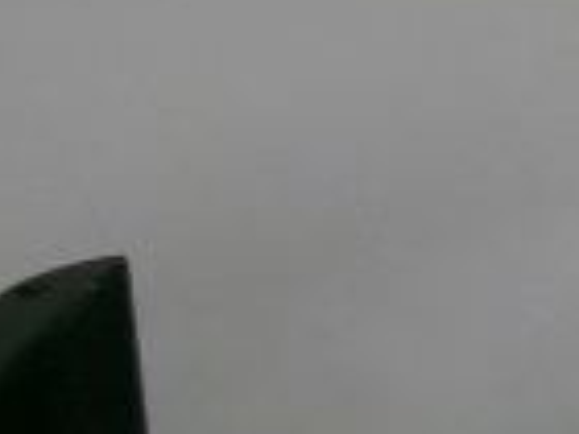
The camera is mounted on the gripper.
distance the point at 481,349 to the point at 494,64 (inches)	3.5
the point at 386,431 distance from lens (inches)	6.6
est. distance the point at 386,431 to the point at 547,221 (inches)	2.5
camera range to the point at 494,64 (inches)	9.2
depth reading for the point at 481,349 (inches)	7.0
